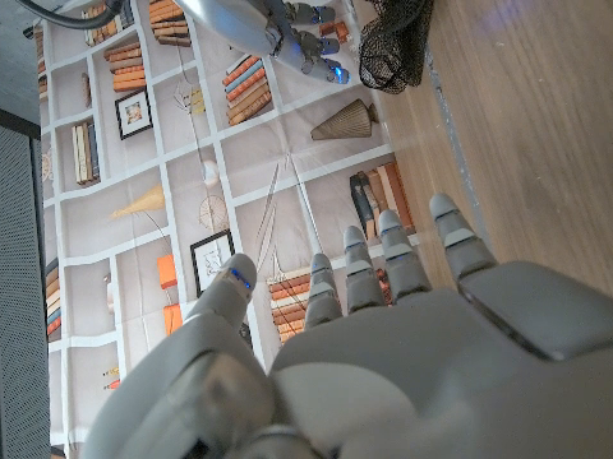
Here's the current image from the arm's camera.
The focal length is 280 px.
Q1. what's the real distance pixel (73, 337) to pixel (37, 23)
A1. 0.878 m

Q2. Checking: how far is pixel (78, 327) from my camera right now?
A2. 0.625 m

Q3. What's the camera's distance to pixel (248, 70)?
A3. 0.651 m

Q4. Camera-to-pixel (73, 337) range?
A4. 0.623 m

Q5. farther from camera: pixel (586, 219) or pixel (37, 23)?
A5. Pixel (37, 23)

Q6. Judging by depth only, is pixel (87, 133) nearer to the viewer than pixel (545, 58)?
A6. Nope

